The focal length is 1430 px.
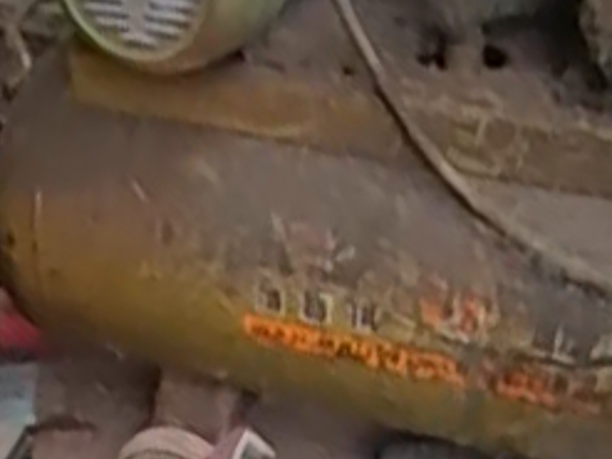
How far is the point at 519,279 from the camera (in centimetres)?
93.7

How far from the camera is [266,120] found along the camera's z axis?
993 millimetres

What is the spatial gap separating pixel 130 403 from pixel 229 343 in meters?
0.320

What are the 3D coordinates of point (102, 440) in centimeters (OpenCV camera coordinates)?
(-18.7, 19.4, 131.6)

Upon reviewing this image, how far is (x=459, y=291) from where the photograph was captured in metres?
0.960

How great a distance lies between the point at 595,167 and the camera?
905 millimetres

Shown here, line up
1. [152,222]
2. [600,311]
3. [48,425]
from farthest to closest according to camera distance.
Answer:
1. [48,425]
2. [152,222]
3. [600,311]

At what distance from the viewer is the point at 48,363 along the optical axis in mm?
1358

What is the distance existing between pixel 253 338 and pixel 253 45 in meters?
0.214

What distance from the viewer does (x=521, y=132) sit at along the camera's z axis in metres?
0.917

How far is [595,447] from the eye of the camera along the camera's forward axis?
100.1 centimetres

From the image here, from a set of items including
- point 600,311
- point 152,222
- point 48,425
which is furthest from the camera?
point 48,425

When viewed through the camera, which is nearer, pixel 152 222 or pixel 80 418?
pixel 152 222

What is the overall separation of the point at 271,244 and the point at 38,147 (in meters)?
0.198

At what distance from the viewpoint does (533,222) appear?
3.029 feet

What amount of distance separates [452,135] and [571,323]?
14.5cm

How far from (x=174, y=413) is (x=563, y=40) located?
1.525ft

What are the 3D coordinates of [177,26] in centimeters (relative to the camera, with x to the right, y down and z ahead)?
(-8.3, -13.1, 91.5)

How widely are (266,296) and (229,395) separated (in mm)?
165

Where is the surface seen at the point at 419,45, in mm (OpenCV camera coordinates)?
(80, -129, 1005)

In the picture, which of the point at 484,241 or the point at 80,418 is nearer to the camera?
the point at 484,241

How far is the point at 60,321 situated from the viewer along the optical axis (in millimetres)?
1112

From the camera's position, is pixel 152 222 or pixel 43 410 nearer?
pixel 152 222
